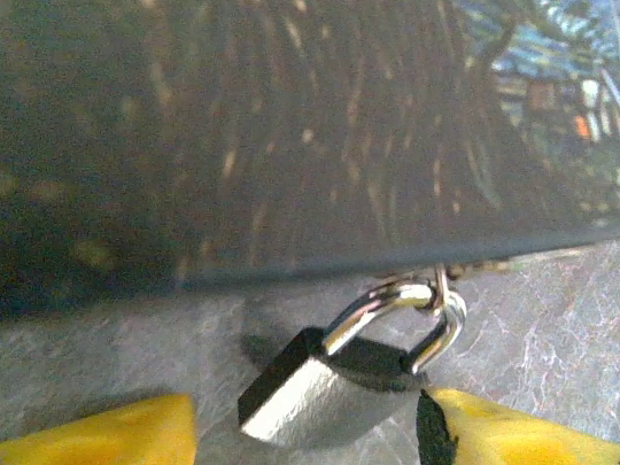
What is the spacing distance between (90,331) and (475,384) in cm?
11.2

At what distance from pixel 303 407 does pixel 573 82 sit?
0.068 m

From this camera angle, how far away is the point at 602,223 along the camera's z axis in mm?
53

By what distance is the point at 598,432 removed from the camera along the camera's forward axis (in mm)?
167

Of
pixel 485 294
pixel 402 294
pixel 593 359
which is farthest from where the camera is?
pixel 593 359

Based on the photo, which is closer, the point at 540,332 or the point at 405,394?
the point at 405,394

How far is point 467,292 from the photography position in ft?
0.481

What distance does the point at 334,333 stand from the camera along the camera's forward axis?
8.3cm

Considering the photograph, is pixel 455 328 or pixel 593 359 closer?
pixel 455 328

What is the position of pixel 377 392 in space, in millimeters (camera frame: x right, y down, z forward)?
(13, 31, 88)

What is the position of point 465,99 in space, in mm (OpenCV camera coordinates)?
(15, -13, 44)

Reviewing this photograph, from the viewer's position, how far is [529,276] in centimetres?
16.4

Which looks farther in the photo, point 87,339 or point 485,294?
point 485,294

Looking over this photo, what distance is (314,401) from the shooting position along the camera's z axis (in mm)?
85

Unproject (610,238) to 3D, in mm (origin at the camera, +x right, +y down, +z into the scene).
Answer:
(36, 1, 55)

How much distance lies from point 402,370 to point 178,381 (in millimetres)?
48

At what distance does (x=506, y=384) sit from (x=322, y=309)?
7.4 centimetres

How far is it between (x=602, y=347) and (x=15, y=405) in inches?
7.74

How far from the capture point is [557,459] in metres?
0.067

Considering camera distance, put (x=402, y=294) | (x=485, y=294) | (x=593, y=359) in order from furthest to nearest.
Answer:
(x=593, y=359), (x=485, y=294), (x=402, y=294)

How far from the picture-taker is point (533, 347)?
0.157 meters

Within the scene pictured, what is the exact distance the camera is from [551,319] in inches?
6.52
